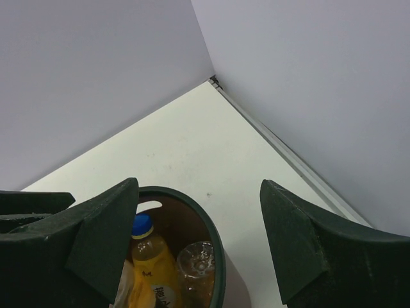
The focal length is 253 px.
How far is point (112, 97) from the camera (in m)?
0.736
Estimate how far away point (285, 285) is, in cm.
10.6
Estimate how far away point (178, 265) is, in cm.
28.5
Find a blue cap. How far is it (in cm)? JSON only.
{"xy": [142, 225], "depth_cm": 32.0}
